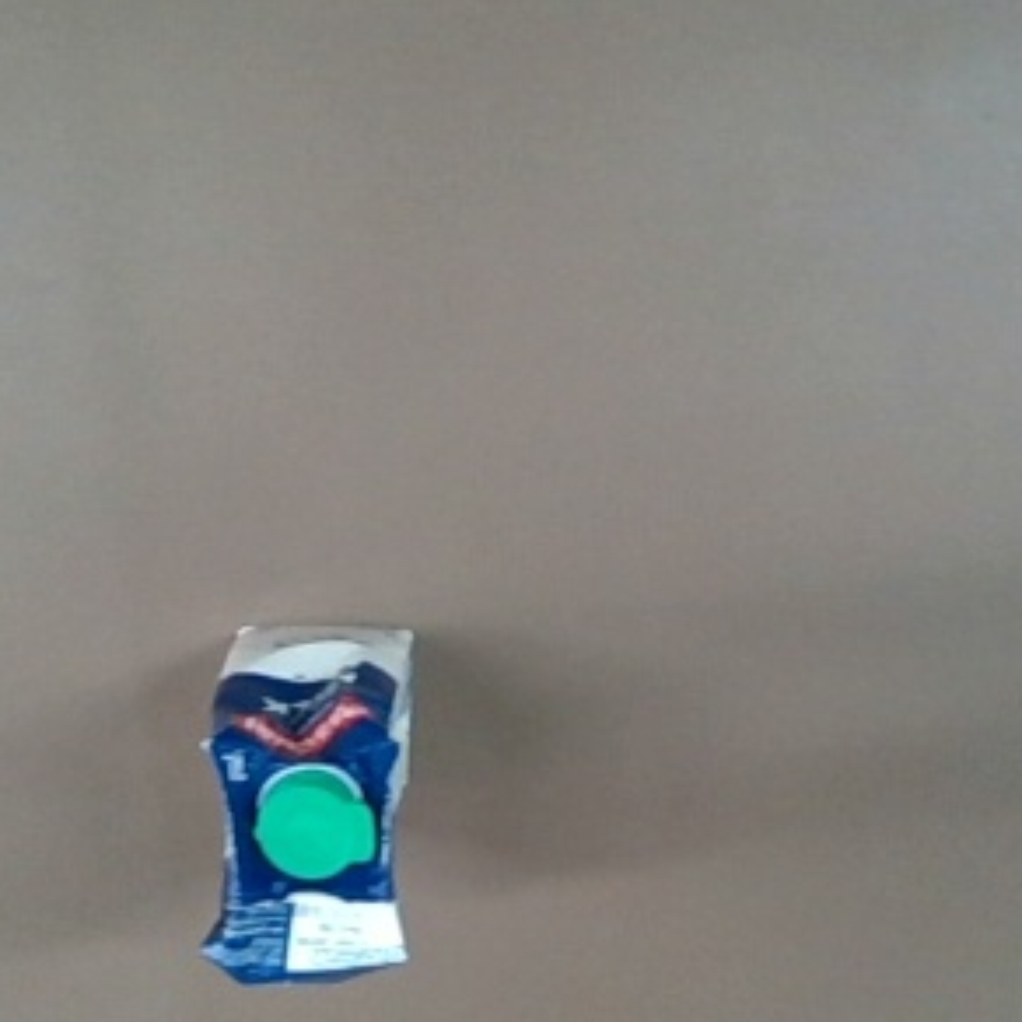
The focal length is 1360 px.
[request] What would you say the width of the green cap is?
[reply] about 3.4 centimetres
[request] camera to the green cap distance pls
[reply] about 40.5 centimetres
